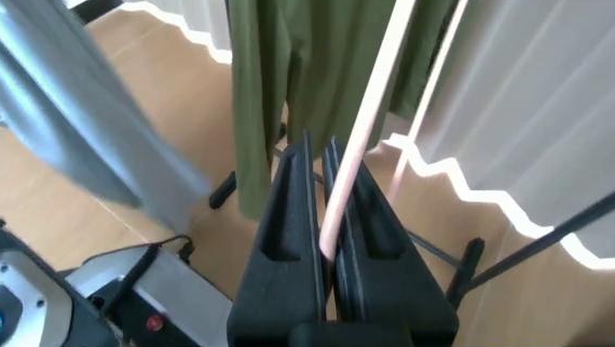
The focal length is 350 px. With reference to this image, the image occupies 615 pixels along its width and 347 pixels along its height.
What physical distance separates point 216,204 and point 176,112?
0.369m

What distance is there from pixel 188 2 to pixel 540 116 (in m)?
1.125

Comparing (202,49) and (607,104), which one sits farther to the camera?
(202,49)

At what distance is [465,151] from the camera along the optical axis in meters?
1.090

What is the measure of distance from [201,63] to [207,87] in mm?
118

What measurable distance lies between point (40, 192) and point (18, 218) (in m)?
0.088

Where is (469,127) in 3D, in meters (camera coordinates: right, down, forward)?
(0.462, -0.132, 1.006)

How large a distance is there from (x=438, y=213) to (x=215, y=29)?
96.3cm

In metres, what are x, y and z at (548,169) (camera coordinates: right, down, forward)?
(0.664, -0.012, 0.980)

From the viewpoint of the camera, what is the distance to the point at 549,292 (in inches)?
37.68

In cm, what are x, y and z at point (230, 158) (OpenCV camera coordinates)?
(-24.1, -4.7, 109.2)

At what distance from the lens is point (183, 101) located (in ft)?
3.852

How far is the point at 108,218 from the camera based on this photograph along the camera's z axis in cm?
96.7

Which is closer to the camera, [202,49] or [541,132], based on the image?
[541,132]

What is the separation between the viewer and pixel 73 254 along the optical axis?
90.3 cm

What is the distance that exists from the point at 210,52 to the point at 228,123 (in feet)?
1.098

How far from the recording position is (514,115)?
90.5 centimetres

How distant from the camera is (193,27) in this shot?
4.173ft

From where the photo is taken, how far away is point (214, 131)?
1.126 meters

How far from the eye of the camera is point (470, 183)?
1.103m

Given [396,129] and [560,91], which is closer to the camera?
[560,91]
